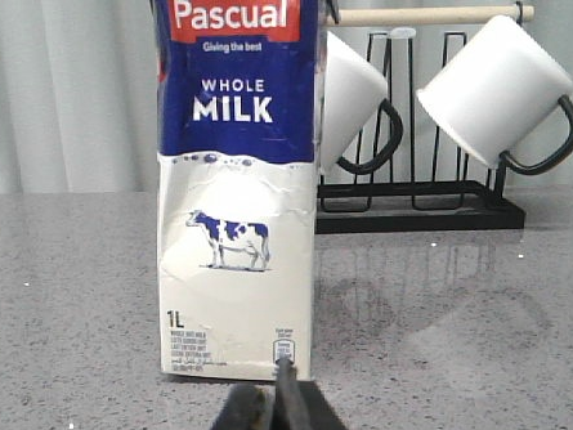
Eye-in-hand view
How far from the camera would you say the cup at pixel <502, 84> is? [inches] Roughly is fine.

approximately 19 in

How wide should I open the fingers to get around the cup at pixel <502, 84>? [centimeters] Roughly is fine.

approximately 12 cm

